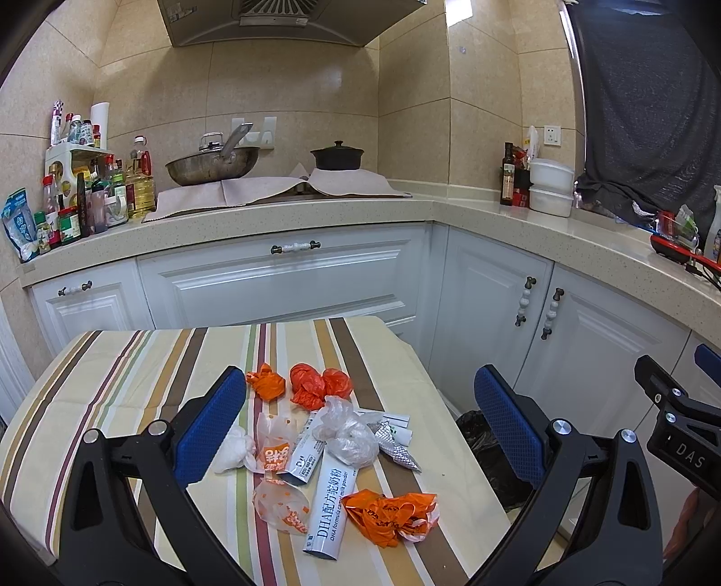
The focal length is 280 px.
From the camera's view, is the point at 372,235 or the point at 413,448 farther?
the point at 372,235

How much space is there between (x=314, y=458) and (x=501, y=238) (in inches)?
22.18

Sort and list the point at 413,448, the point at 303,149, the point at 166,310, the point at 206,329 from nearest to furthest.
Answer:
the point at 413,448, the point at 206,329, the point at 166,310, the point at 303,149

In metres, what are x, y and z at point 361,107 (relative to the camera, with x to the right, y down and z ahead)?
(0.000, -0.852, 1.092)

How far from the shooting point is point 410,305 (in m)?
0.890

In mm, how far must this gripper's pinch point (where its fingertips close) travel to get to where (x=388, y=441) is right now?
201

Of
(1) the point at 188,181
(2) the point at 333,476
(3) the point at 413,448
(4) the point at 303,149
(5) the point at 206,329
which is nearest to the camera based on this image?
(2) the point at 333,476

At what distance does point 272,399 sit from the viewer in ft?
1.149

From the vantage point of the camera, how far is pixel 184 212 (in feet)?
1.785

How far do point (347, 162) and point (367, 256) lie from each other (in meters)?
0.363

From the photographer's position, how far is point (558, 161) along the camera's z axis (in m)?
0.814

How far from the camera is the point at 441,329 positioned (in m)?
0.858

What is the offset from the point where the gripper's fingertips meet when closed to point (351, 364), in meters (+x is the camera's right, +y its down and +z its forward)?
(-0.016, 0.080, 0.300)

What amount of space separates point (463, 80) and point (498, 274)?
2.315 feet

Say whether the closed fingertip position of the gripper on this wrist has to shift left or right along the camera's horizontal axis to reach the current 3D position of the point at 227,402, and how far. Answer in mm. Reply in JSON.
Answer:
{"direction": "left", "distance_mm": 52}

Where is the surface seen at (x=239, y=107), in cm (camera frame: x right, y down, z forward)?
(-49.5, -74.9, 87.2)

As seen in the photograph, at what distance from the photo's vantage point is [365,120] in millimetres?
1124

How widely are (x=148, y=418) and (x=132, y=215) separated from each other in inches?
27.73

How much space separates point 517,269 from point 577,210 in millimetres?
567

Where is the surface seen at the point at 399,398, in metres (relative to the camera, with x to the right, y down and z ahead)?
(0.051, 0.147, 0.360)

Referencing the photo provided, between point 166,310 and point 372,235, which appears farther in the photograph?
point 372,235

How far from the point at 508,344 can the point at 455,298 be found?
0.216 meters

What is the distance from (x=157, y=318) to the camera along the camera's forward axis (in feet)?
1.806

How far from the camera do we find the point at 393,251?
0.780 m

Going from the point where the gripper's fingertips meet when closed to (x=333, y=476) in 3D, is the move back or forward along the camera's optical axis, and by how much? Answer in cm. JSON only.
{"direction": "forward", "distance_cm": 10.3}

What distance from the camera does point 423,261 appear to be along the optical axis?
841mm

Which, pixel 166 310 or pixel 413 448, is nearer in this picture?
pixel 413 448
